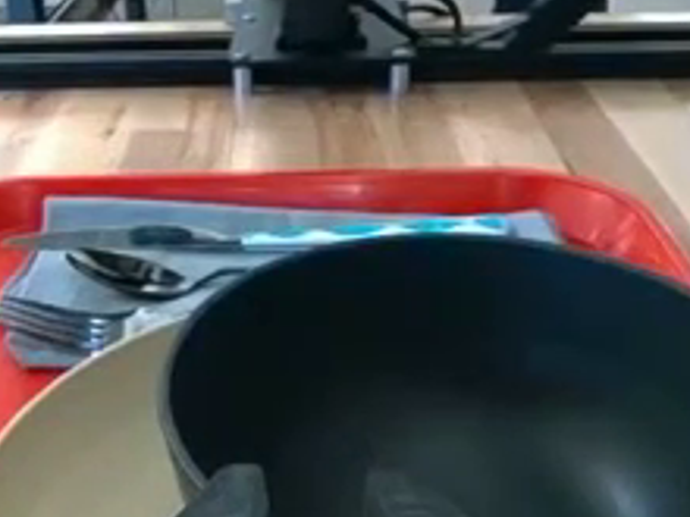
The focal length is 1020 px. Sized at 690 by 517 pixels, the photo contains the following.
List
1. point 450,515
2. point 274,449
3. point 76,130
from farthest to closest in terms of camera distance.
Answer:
point 76,130 → point 274,449 → point 450,515

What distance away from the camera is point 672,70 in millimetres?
732

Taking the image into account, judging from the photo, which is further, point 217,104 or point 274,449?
point 217,104

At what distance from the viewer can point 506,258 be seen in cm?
30.4

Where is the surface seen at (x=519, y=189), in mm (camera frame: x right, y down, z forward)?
(83, -32, 511)

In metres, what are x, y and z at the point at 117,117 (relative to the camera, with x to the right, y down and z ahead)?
(-0.149, -0.091, 0.657)

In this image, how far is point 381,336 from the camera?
307 mm

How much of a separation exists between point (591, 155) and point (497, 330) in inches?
12.57

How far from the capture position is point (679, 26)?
2.555 ft

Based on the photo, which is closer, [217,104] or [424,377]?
[424,377]

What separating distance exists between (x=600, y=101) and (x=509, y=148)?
11.0 centimetres

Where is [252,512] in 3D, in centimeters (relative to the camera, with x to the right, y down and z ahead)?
(-0.8, 2.3, 9.0)

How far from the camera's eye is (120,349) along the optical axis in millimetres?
338

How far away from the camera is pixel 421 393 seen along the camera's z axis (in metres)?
0.307

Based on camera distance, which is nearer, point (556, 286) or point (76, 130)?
point (556, 286)

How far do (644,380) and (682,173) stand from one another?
1.044 feet

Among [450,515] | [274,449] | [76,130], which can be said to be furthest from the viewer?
[76,130]

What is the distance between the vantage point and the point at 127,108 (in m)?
0.676

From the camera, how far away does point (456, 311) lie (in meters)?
0.308

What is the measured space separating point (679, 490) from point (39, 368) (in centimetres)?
23.7

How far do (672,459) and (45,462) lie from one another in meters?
0.179

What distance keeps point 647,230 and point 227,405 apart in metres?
0.260

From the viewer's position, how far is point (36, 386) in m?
0.379
